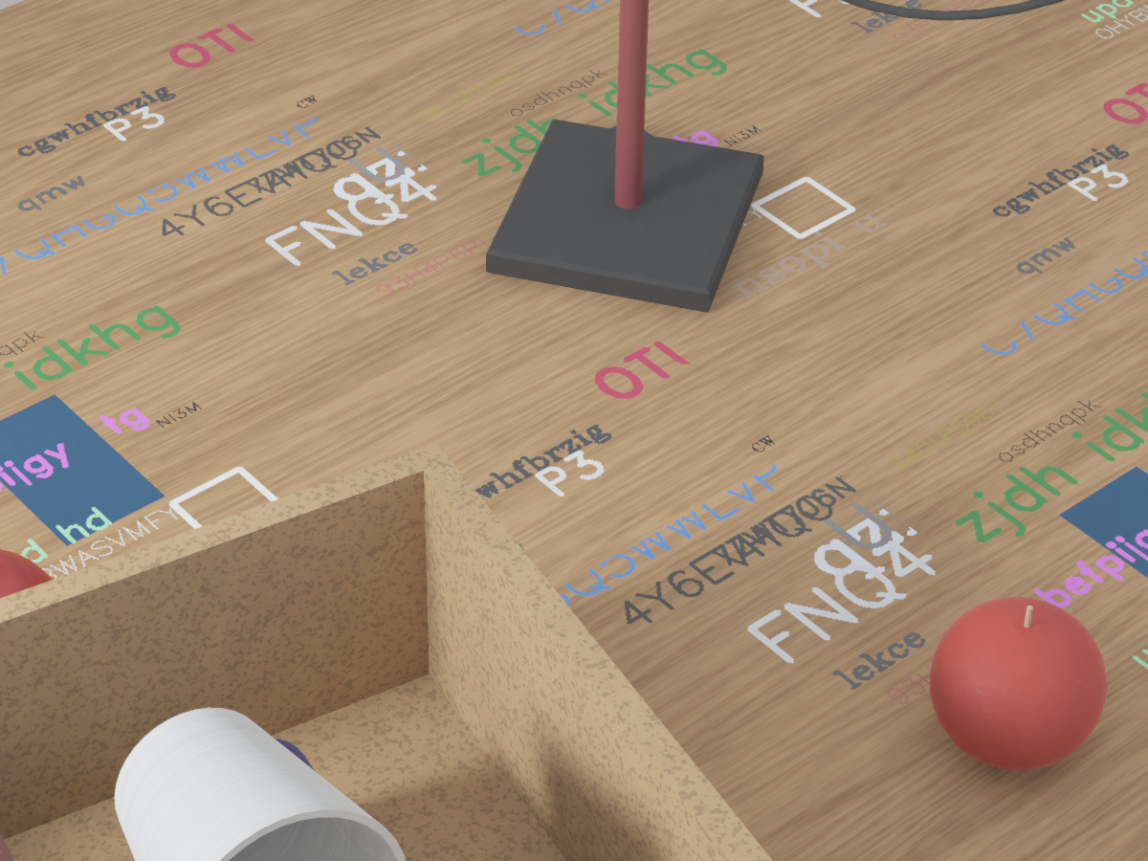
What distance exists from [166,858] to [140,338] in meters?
0.46

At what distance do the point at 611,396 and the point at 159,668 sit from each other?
317 millimetres

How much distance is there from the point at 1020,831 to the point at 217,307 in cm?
49.4

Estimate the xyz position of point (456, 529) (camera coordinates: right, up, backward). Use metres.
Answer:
(-0.047, -0.040, -1.179)

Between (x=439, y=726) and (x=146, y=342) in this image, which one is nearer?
(x=439, y=726)

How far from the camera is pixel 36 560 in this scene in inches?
52.10

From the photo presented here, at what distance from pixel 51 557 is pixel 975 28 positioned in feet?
2.09

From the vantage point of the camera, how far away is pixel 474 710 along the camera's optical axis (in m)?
1.23

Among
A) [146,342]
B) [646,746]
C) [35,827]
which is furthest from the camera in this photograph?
[146,342]

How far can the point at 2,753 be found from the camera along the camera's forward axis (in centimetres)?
116.4

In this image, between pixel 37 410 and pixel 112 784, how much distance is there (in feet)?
0.84

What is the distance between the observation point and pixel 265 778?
1034 mm

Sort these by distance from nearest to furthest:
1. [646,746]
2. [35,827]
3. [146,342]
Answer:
[646,746]
[35,827]
[146,342]

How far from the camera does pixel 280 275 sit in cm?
148.2

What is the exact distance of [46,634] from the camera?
1.14 meters

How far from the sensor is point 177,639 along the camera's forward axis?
1.18 meters

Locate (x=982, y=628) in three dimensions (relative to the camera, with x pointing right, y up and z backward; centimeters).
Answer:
(16.7, -8.1, -120.8)

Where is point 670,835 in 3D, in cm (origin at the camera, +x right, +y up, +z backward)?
(3.5, -14.8, -108.2)

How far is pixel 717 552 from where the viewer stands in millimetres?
1333

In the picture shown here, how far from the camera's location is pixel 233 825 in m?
1.01

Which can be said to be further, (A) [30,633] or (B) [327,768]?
(B) [327,768]

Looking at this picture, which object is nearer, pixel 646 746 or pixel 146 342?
pixel 646 746

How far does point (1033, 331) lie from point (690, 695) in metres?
0.31
